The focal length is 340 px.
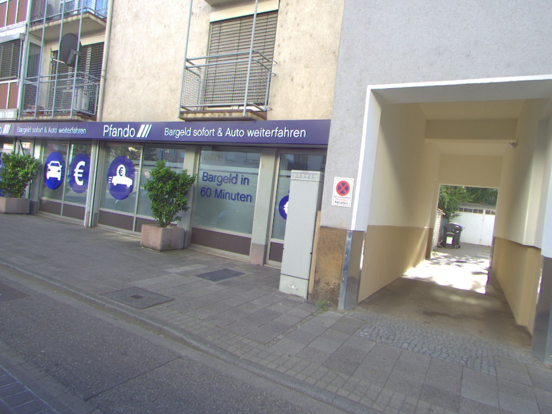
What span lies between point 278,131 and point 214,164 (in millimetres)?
2851

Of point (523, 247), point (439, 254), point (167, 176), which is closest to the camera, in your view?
point (523, 247)

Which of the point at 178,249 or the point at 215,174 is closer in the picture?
the point at 178,249

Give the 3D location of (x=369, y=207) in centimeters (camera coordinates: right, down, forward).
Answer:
(140, 0, 502)

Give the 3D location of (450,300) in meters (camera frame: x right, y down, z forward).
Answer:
(3.31, 1.70, 6.21)

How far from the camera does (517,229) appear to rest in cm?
614

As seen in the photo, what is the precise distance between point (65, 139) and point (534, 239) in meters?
12.1

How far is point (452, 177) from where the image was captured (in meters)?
13.3

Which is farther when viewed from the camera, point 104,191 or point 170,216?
point 104,191

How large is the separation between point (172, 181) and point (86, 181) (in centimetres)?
450

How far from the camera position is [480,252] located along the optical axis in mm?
19154

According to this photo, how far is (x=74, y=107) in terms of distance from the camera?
1016 cm

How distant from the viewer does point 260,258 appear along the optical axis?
23.7 ft

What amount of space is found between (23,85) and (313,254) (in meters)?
11.5

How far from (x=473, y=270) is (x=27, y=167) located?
15.1 meters

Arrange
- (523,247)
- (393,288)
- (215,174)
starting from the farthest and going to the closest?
(215,174)
(393,288)
(523,247)

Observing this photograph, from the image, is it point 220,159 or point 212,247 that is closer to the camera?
point 212,247

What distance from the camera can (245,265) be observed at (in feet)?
23.7

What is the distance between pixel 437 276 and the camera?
28.9 feet

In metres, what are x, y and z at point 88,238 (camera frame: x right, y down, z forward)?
(-4.56, 0.74, 8.58)

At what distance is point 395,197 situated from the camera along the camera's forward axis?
6798 millimetres

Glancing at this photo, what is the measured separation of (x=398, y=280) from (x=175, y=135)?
606 centimetres

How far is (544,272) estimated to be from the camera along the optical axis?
4445mm
